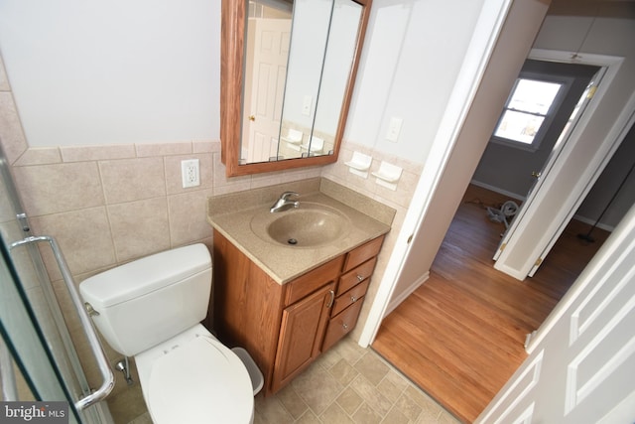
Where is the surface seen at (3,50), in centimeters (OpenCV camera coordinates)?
(-75, -39, 62)

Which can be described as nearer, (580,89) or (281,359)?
(281,359)

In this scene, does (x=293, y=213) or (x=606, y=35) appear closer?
(x=293, y=213)

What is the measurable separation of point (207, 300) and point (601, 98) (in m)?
3.12

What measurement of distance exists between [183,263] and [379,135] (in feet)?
3.60

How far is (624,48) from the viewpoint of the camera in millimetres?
1924

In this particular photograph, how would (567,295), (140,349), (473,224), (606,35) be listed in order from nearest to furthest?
(140,349) < (567,295) < (606,35) < (473,224)

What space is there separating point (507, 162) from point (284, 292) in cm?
550

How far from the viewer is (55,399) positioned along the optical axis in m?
0.35

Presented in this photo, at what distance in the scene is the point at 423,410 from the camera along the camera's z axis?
144cm

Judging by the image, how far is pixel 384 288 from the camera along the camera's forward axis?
1.53 metres

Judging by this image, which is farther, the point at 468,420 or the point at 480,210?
the point at 480,210

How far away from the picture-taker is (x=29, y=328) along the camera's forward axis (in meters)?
0.32

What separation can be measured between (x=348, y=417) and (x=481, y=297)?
1740 mm

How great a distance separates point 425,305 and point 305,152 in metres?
1.67

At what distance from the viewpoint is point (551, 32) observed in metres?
2.14

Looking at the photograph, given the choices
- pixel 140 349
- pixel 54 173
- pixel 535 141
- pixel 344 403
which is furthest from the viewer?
pixel 535 141

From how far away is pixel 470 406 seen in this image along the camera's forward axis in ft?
4.90

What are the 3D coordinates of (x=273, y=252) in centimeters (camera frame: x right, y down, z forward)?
(-18, 16, 104)

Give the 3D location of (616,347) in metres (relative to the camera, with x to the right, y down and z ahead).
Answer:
(0.61, 0.28, 0.53)

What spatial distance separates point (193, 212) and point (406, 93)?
43.9 inches

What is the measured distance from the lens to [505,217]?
3838mm

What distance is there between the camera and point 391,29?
1.20 m
